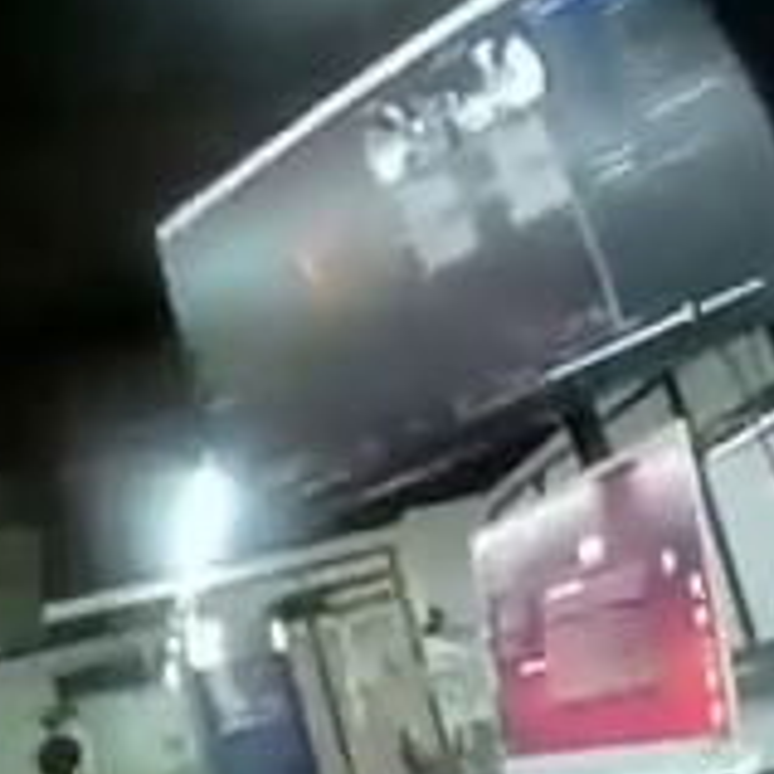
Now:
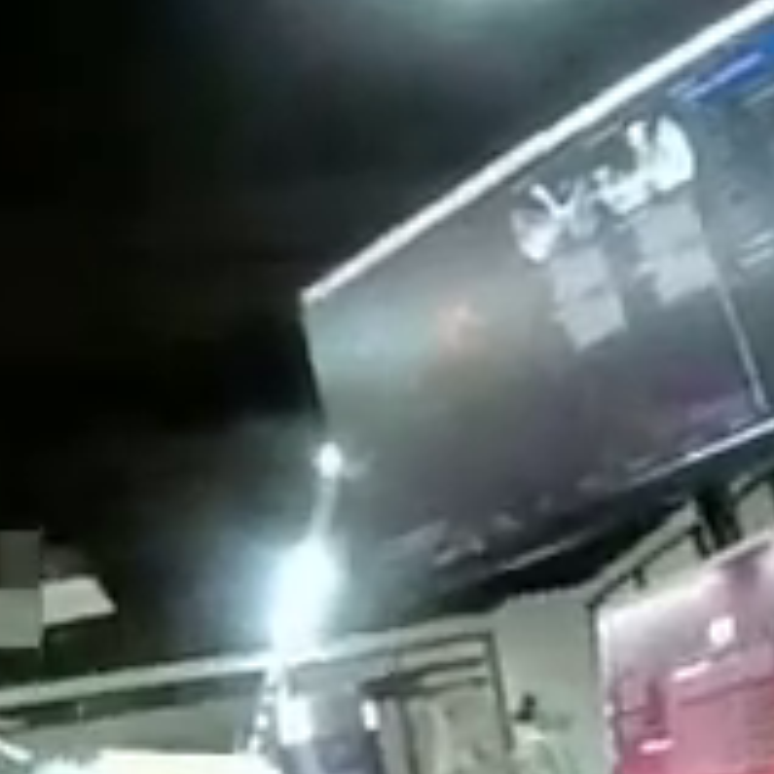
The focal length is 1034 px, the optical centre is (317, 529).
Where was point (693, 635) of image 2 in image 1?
[565, 554]
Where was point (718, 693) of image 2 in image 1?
[591, 613]
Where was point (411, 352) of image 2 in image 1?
[265, 280]
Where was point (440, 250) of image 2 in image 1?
[292, 175]
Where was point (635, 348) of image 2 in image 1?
[488, 270]
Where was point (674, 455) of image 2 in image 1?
[544, 370]
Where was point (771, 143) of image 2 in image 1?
[622, 58]
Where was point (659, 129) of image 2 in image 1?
[507, 47]
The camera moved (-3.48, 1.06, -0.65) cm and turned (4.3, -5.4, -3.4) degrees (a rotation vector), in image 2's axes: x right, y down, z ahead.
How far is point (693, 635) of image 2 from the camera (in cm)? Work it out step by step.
In image 1: (565, 554)
Lens distortion: too large to triangulate
Depth by eye: about 83.5 cm
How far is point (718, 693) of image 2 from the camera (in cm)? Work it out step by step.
In image 1: (591, 613)
Lens distortion: too large to triangulate
Depth by eye: about 79.3 cm
